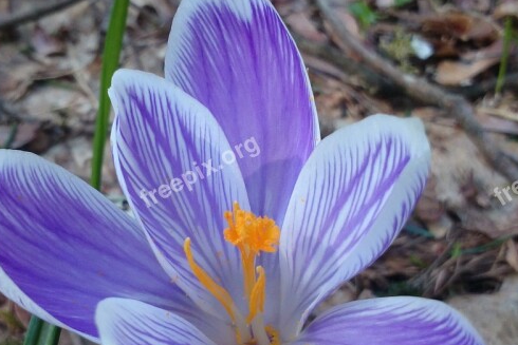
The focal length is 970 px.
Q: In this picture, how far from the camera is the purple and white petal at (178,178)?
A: Approximately 138 millimeters.
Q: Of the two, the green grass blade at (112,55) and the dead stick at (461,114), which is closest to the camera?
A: The green grass blade.
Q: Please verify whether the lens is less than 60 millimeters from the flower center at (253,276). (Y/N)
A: N.
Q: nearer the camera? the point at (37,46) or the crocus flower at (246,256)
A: The crocus flower at (246,256).
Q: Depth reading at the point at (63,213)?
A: Approximately 130 millimeters.
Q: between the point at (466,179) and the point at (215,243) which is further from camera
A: The point at (466,179).
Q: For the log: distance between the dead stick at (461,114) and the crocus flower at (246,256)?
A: Approximately 107 millimeters.
